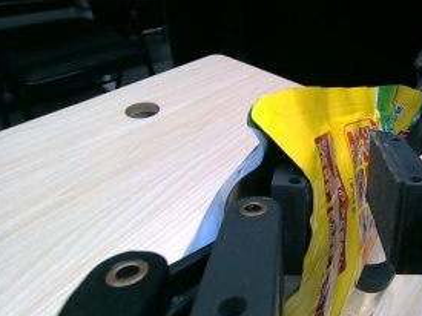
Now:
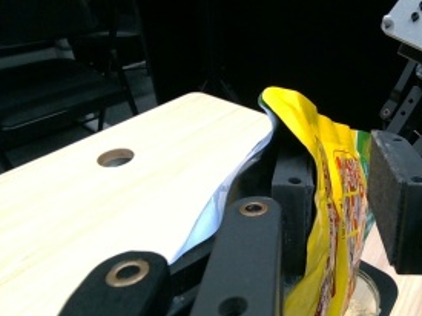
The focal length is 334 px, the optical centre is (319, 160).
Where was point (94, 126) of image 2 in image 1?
[111, 87]
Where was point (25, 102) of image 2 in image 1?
[47, 58]
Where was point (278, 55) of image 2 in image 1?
[296, 26]
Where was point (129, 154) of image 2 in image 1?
[154, 108]
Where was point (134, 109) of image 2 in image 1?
[151, 70]
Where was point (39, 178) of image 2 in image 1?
[70, 124]
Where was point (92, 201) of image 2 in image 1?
[121, 148]
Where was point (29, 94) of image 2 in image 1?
[51, 51]
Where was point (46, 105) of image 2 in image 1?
[68, 63]
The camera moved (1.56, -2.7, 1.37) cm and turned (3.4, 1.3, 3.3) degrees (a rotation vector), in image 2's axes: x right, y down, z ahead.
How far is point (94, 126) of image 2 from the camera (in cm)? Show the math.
In image 1: (111, 87)
Lens distortion: small
Corrected for the turn = (111, 87) rotated by (-3.4, -1.3, -3.3) degrees = (99, 119)
Parallax in y = 119 - 126 = -7 px, too small to triangulate
Depth ≈ 132.8 cm
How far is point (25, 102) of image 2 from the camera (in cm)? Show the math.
In image 1: (47, 58)
Lens distortion: small
Corrected for the turn = (47, 58) rotated by (-3.4, -1.3, -3.3) degrees = (33, 94)
Parallax in x = 33 - 25 = 8 px, too small to triangulate
Depth ≈ 102.2 cm
